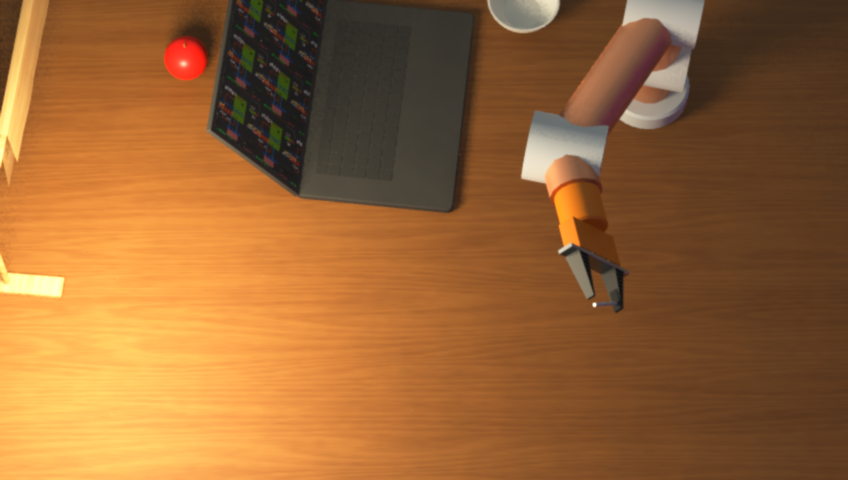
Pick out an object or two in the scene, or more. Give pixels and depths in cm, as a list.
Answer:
- laptop (345, 98): 328.6 cm

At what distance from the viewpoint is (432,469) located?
9.989ft

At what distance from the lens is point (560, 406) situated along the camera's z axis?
10.132 ft

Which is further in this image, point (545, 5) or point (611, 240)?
point (545, 5)

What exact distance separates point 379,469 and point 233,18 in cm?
67.5

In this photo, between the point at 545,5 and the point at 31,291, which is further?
the point at 545,5

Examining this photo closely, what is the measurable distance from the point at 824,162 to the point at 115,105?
1055 millimetres

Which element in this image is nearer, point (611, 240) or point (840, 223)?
point (611, 240)

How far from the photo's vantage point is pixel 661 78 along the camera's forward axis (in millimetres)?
3176

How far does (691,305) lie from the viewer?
3.159m

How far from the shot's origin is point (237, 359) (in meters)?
3.113

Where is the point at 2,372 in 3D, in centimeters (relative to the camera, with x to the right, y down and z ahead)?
(-59.1, 18.6, 309.9)

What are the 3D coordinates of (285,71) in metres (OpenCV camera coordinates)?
(-0.203, -0.247, 3.238)

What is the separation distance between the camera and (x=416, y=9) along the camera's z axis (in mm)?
3357

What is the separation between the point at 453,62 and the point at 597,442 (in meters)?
0.634

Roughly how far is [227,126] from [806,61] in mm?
894

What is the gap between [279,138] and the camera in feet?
10.489

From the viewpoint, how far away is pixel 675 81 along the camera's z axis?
3174 mm
